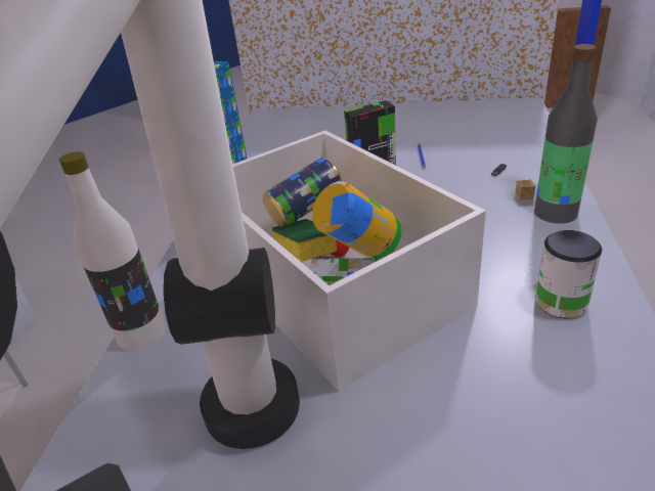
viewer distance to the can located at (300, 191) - 85.8 cm
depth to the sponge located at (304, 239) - 82.1 cm
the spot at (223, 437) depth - 65.5 cm
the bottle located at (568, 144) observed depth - 90.1 cm
